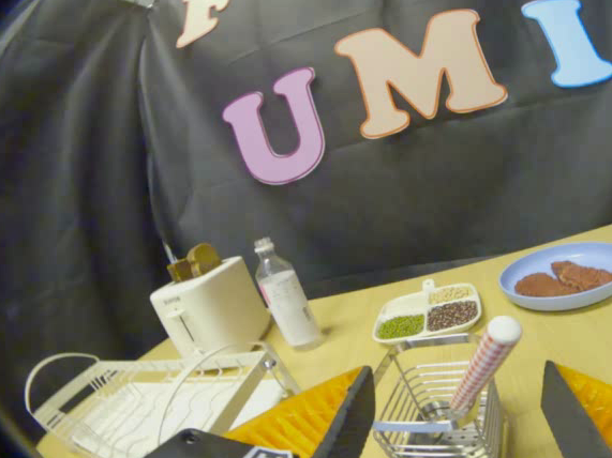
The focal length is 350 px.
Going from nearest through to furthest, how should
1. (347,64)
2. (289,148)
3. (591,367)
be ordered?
(591,367), (347,64), (289,148)

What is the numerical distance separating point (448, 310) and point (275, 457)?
1.375 feet

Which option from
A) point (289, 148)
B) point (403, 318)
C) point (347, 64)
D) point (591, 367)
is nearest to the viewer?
point (591, 367)

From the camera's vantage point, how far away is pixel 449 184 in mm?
734

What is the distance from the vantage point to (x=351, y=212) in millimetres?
859

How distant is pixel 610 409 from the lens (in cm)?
6.6

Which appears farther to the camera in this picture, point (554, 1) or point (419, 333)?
point (554, 1)

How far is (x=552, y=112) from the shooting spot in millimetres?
578

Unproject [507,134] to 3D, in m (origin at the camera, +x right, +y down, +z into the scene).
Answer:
(0.418, -0.246, 0.645)

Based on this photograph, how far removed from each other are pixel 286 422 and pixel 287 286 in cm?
41.3

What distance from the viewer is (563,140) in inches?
22.72

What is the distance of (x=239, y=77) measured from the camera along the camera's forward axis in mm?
932

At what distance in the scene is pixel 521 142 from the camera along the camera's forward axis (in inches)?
24.87

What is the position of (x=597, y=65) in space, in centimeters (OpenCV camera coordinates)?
(58.4, -44.3, 49.4)

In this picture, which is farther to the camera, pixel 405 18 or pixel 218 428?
pixel 405 18

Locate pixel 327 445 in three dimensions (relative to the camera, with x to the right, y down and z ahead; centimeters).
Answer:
(-0.2, 7.4, 8.9)

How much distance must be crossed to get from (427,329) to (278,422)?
358 millimetres

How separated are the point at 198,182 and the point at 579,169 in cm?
102.4

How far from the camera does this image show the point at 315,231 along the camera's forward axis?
91.4 cm

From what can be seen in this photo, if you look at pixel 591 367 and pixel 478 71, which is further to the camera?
pixel 478 71

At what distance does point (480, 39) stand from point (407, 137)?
32.7 cm

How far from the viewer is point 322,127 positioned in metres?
0.848

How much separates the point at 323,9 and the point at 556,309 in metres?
0.968
